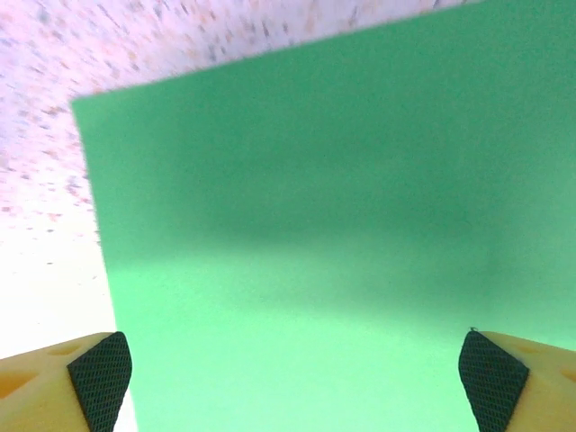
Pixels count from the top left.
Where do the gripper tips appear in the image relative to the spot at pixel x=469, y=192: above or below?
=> Below.
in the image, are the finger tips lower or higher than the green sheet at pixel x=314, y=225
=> Lower.
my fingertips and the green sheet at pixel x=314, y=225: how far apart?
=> Approx. 2 inches.
